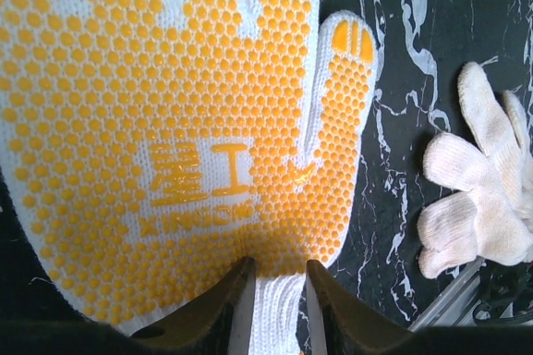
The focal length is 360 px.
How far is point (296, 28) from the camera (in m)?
0.13
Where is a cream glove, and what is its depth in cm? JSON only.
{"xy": [496, 220], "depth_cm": 27.5}
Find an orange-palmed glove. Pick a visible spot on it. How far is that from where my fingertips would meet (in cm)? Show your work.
Where the fingertips would meet: at (279, 267), depth ≈ 14.9 cm
Orange-palmed glove: at (175, 137), depth ≈ 11.5 cm
Ahead = object depth - fingertip depth = 11.5 - 14.9 = -3.4 cm
Right of the fingertips ≈ -3.3 cm
Down from the fingertips ≈ -4.5 cm
Straight-line distance = √(ahead² + right² + down²) = √((-3.4)² + (-3.3)² + (-4.5)²) = 6.5 cm
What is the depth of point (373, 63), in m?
0.16
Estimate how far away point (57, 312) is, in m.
0.12
